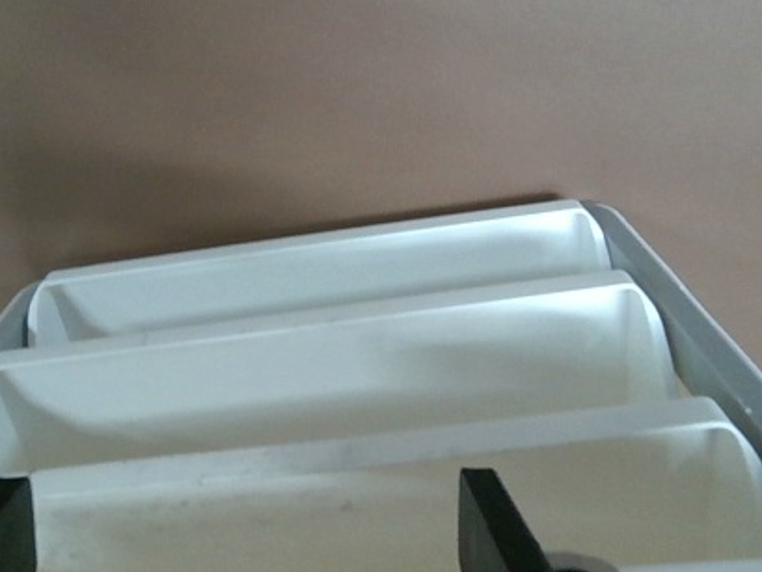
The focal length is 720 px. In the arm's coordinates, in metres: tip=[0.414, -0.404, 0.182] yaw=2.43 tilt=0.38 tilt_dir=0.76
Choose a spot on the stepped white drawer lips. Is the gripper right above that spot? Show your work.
Stepped white drawer lips: pixel (330, 384)
Spot straight below the gripper: (287, 167)
Offset right in the picture ≈ 0.019 m
Offset up in the picture ≈ -0.055 m
Picture right, in the arm's axes = (cos(yaw), sin(yaw)) = (cos(2.43), sin(2.43)) = (-0.757, 0.653)
Picture up, in the arm's axes = (-sin(yaw), cos(yaw)) = (-0.653, -0.757)
Move = offset right · picture right + offset up · picture up = 0.019 · (-0.757, 0.653) + (-0.055) · (-0.653, -0.757) = (0.022, 0.054) m
New position = tip + move = (0.414, -0.404) + (0.022, 0.054) = (0.436, -0.350) m
Length of the move = √(0.022² + 0.054²) = 0.058 m
Lined up (within 0.02 m)? 0.058 ≥ 0.02, so no
